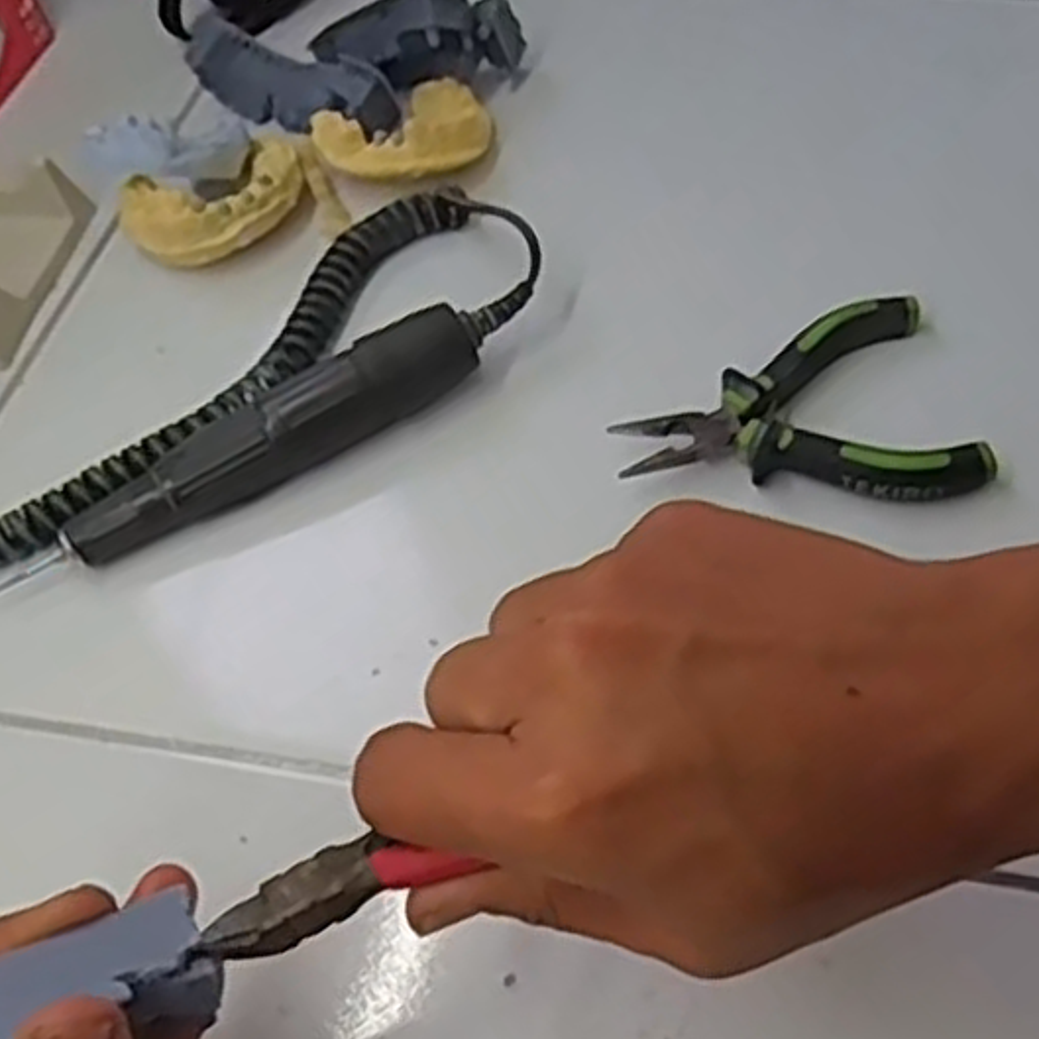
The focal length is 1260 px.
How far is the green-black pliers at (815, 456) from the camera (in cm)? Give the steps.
Opposite edges: (620, 475), (998, 473)
Physical size parallel to the image plane ≈ 12.8 cm
Size in pixels = sqrt((998 - 620)^2 + (475 - 473)^2) = 378 px
Distance = focal length * physical size / size in pixels = 1260 * 12.8 / 378 = 42.7 cm
